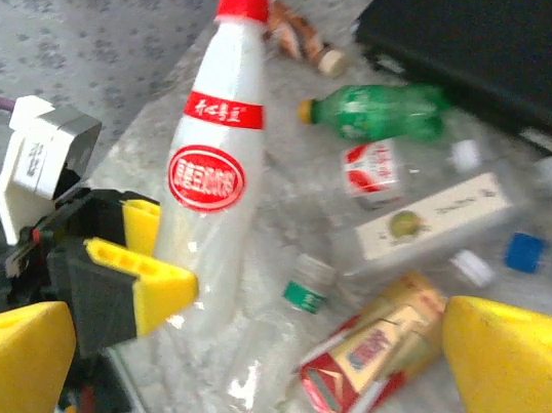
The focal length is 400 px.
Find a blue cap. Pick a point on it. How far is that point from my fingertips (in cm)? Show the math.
Where the fingertips would meet: at (258, 318), depth ≈ 9.3 cm
Blue cap: at (524, 248), depth ≈ 31.3 cm
Forward = object depth - fingertip depth = 31.3 - 9.3 = 22.0 cm
Right of the fingertips ≈ 21.3 cm
Down from the fingertips ≈ 2.9 cm
Total distance = sqrt(forward^2 + right^2 + down^2) = sqrt(22.0^2 + 21.3^2 + 2.9^2) = 30.8 cm
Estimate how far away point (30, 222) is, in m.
0.233
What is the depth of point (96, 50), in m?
0.664
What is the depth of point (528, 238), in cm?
31.7
